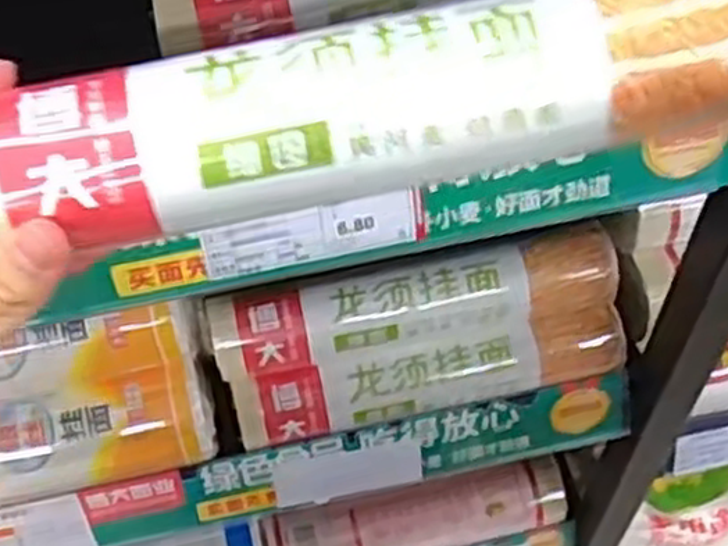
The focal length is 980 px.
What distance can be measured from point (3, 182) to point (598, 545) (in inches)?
25.77

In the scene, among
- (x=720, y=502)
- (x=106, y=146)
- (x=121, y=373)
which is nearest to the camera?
(x=106, y=146)

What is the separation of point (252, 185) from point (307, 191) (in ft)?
0.053

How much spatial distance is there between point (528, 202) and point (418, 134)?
158mm

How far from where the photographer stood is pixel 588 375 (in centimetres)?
61.4

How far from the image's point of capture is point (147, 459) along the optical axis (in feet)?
1.859

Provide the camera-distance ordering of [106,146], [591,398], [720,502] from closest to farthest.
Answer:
[106,146], [591,398], [720,502]

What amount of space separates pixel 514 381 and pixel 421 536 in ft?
0.765

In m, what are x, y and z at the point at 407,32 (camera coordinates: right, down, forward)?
(0.012, -0.068, 0.280)

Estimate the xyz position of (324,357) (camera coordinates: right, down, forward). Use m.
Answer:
(-0.023, 0.050, 0.570)

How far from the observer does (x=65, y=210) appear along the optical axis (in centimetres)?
27.3

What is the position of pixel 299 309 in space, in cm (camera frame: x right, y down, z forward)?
(-3.7, 2.1, 56.4)

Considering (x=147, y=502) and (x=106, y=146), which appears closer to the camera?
(x=106, y=146)

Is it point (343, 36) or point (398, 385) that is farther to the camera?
point (398, 385)

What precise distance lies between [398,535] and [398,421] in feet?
0.703

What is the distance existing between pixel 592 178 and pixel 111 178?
23.0cm

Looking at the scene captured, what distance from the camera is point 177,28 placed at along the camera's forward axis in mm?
411

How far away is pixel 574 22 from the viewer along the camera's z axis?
279mm

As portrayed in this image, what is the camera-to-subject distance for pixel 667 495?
84.2 cm

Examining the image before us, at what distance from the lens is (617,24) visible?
279mm

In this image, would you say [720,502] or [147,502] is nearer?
[147,502]

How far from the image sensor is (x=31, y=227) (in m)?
0.273

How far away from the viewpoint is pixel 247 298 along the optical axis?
0.560 meters
